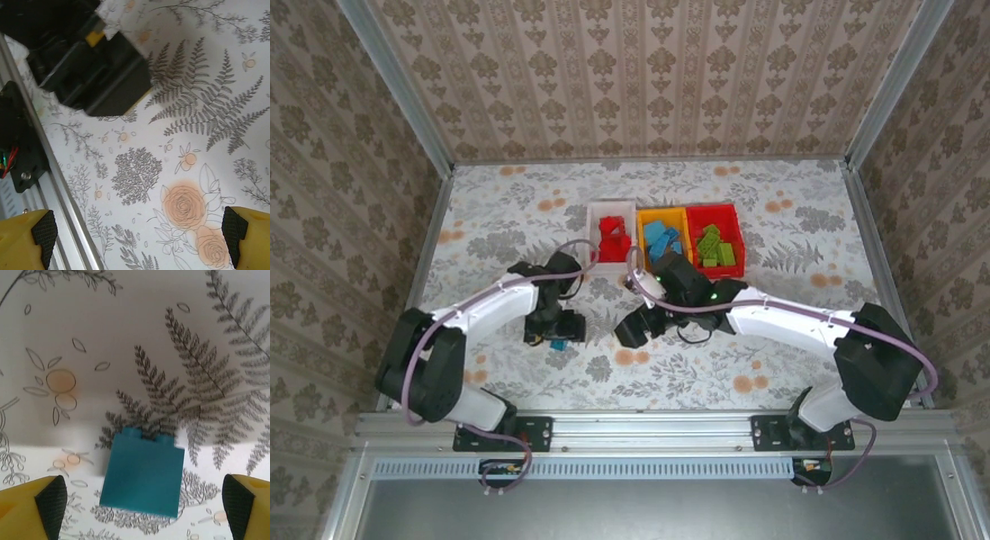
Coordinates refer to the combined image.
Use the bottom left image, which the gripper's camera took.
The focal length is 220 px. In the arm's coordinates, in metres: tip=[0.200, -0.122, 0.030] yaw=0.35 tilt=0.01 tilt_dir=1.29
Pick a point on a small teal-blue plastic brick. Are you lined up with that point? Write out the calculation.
Small teal-blue plastic brick: at (143, 473)
Where the gripper would land: (144, 485)
Gap right in the picture ~ -0.001 m
Gap up in the picture ~ 0.007 m
Picture right, in the arm's axes = (cos(yaw), sin(yaw)) = (cos(0.35), sin(0.35)) = (0.939, 0.343)
Picture up, in the arm's axes = (-sin(yaw), cos(yaw)) = (-0.343, 0.939)
Move = gap right * picture right + gap up * picture up = -0.001 * (0.939, 0.343) + 0.007 * (-0.343, 0.939) = (-0.003, 0.006) m
Goal = tip + move = (0.200, -0.122) + (-0.003, 0.006) = (0.197, -0.116) m
Length of the move = sqrt((-0.003)**2 + 0.006**2) = 0.007 m
Lined up (within 0.02 m)? 0.007 < 0.02, so yes
